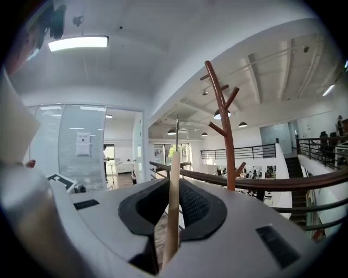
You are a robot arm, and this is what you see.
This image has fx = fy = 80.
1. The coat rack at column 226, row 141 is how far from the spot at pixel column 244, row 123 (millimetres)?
about 5430 millimetres
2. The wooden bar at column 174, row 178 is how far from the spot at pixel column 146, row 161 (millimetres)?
about 2142 millimetres
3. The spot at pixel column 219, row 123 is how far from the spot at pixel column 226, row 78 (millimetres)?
about 3482 millimetres
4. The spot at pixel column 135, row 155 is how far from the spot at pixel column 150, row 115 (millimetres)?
about 1513 millimetres
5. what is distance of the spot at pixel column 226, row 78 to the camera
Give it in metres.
about 2.496 metres
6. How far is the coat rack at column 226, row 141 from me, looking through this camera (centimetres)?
about 28.3 centimetres
